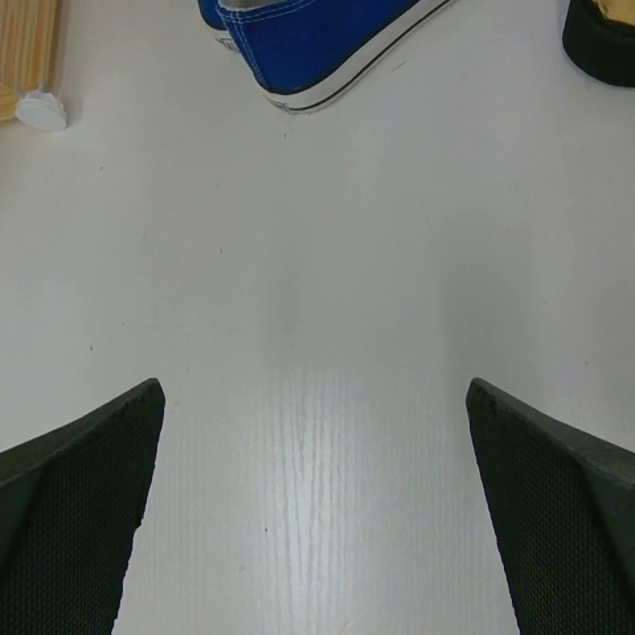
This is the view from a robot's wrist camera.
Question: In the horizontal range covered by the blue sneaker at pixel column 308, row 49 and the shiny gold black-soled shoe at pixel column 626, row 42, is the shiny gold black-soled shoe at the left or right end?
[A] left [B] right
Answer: B

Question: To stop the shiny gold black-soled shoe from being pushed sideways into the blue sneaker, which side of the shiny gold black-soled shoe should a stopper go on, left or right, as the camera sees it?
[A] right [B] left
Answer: B

